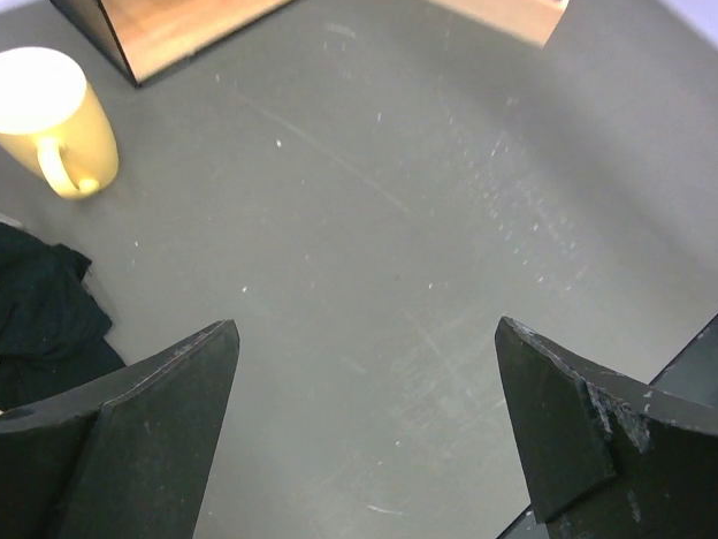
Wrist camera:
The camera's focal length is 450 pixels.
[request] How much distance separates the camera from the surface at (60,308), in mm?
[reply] approximately 339 millimeters
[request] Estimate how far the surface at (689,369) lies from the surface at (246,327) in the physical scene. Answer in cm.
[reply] approximately 41.0 centimeters
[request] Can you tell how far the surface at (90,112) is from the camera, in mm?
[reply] approximately 348 millimeters
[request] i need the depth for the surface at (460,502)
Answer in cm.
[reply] approximately 35.2 centimeters
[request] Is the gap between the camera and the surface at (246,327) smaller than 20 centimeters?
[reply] no
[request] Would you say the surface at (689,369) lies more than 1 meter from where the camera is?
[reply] no
